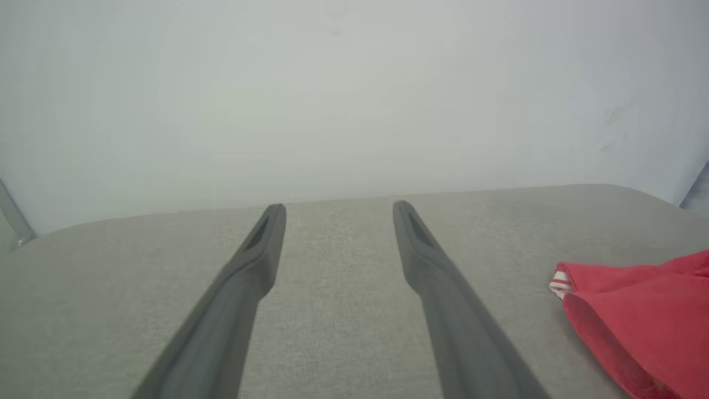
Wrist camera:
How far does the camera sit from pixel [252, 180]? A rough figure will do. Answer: About 58cm.
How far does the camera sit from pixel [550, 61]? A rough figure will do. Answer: About 58cm.
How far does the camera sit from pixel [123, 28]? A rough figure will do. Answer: About 42cm.
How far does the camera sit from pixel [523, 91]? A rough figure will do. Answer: About 60cm.
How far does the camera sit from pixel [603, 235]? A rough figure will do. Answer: About 36cm.
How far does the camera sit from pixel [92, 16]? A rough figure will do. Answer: About 41cm.
